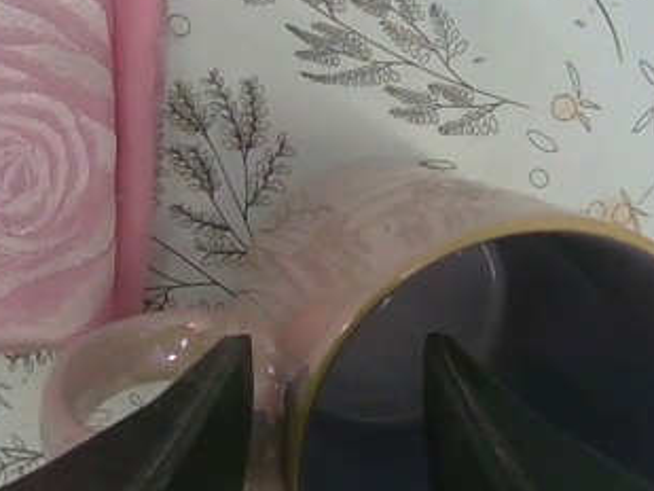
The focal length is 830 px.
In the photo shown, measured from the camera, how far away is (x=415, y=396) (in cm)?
25.6

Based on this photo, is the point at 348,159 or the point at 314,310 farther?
the point at 348,159

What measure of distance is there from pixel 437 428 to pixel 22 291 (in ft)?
0.435

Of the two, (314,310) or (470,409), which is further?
(314,310)

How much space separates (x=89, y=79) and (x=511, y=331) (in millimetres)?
136

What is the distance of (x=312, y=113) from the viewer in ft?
0.787

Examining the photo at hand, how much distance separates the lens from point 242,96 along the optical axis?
0.235 metres

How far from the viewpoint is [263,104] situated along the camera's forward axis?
237 mm

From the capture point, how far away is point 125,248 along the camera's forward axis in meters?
0.223

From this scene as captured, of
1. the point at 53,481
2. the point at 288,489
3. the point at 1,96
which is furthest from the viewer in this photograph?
the point at 1,96

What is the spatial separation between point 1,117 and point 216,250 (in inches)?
2.69

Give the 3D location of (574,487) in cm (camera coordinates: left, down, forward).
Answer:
(-2.4, 2.3, 7.9)

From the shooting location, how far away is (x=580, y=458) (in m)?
0.089

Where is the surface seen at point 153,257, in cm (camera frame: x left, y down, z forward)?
(4.9, 0.3, 23.9)

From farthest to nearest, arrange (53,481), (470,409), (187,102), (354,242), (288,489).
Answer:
(187,102)
(354,242)
(288,489)
(470,409)
(53,481)

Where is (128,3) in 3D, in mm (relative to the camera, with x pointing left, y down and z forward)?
(51, -62, 212)

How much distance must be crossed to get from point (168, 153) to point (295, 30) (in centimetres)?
5.0

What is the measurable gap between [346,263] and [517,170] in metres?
0.114

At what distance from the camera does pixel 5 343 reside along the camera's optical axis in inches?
8.50

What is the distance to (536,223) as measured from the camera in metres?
0.132

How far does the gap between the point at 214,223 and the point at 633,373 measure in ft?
0.402

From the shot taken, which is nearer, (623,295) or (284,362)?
(284,362)

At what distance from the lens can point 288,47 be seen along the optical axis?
23.5cm
